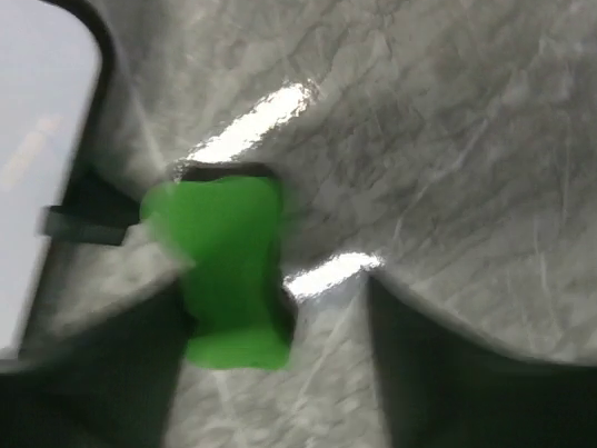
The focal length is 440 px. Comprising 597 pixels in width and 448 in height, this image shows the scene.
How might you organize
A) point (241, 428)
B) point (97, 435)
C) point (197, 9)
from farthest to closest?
point (241, 428)
point (197, 9)
point (97, 435)

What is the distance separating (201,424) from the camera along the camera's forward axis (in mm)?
227

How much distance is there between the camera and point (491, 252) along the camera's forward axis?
16.0 cm

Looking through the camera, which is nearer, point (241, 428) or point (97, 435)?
point (97, 435)

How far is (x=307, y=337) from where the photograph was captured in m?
0.192

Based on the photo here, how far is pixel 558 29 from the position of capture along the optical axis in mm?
132

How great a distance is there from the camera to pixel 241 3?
15.2 cm

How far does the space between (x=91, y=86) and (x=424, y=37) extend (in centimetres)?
11.3

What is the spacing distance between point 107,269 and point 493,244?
0.169 m

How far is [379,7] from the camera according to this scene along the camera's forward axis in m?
0.142

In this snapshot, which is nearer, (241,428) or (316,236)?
(316,236)

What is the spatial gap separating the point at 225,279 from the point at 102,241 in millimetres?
69

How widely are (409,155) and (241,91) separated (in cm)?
6.6

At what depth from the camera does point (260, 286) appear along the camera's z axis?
0.429 feet

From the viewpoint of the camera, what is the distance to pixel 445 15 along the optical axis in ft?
0.453

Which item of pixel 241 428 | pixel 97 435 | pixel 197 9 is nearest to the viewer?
pixel 97 435

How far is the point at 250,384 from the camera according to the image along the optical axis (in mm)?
209

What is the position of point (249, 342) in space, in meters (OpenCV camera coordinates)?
(-0.015, 0.037, 0.137)

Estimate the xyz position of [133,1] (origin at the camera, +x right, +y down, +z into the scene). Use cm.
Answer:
(-6.1, -8.3, 16.0)

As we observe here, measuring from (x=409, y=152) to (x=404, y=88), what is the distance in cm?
2.2

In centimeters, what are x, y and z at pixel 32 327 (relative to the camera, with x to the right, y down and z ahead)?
(-13.6, 5.3, 22.0)

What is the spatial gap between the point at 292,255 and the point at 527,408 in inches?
5.32

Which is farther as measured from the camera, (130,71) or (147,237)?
(147,237)
